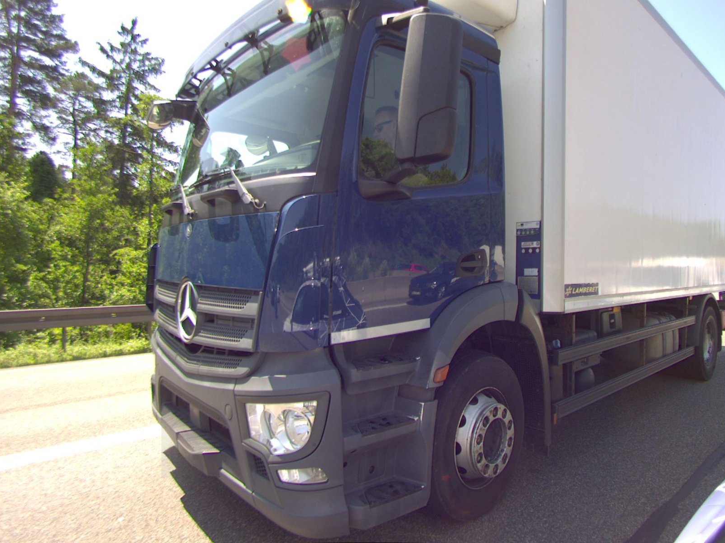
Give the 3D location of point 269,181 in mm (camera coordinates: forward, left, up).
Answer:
(2430, 501, 466)

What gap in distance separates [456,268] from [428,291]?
10.4 inches

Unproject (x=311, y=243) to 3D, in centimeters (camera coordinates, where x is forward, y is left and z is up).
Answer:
(206, 23, 12)

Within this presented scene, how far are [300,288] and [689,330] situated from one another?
5.52m

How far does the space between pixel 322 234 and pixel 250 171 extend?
0.75 meters

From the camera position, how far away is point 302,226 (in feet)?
7.11

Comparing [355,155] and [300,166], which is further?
[300,166]

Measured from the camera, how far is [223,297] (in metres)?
2.61

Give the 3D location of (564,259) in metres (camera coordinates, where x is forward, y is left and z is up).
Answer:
(3.13, -1.42, 0.08)

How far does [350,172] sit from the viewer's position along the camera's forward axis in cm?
212

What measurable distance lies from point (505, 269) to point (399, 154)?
168 centimetres

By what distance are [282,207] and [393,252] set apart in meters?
0.61

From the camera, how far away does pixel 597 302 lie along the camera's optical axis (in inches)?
136

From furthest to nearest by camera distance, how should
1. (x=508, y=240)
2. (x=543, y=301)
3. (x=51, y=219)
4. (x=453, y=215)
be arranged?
(x=51, y=219)
(x=508, y=240)
(x=543, y=301)
(x=453, y=215)

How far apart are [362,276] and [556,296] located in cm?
170

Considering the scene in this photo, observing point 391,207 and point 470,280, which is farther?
point 470,280

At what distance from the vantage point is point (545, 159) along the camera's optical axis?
323 cm

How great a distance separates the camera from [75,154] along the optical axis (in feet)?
55.9

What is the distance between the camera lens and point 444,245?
8.20ft

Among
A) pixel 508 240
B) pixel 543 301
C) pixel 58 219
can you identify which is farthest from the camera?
pixel 58 219

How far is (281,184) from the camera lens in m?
2.34

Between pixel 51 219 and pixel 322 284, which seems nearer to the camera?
pixel 322 284

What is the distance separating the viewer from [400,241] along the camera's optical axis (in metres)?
2.31
